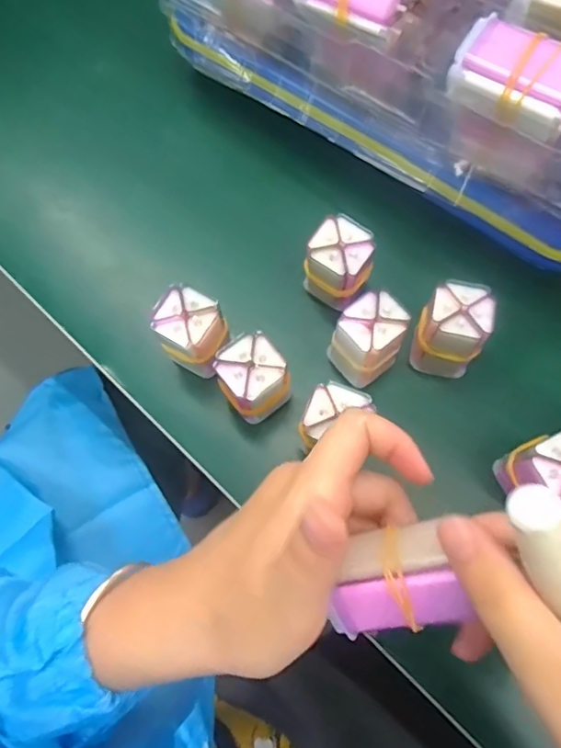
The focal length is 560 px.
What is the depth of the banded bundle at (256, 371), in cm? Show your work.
Edge pixels: (228, 343), (279, 409)
True span ≈ 4.8 cm
Span in the image = sqrt((279 - 228)^2 + (409 - 343)^2) = 83 px
Distance from the camera = focal length * true span / span in the image = 560 * 4.8 / 83 = 32.4 cm
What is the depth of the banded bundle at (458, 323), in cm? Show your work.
Edge pixels: (466, 282), (442, 377)
True span ≈ 5.8 cm
Span in the image = sqrt((466 - 442)^2 + (377 - 282)^2) = 98 px
Distance from the camera = focal length * true span / span in the image = 560 * 5.8 / 98 = 33.1 cm
